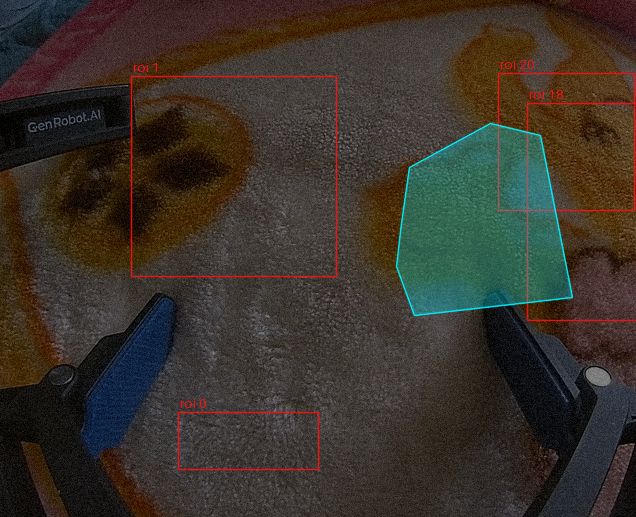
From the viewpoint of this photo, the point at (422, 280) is 114 mm away.
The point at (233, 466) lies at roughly 92 mm from the camera.
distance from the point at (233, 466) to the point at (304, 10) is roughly 237 mm
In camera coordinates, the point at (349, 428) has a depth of 95 mm.
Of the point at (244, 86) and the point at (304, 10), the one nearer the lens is the point at (244, 86).
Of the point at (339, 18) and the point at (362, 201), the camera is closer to the point at (362, 201).
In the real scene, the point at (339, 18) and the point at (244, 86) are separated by 82 mm, point to point.
